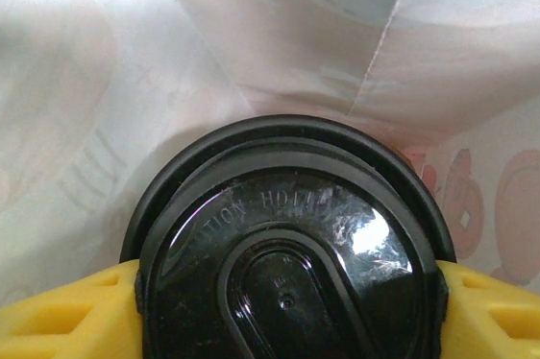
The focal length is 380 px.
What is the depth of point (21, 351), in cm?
5.7
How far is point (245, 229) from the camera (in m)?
0.082
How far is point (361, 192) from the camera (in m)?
0.082
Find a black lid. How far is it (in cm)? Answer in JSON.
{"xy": [289, 238], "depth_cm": 8.1}
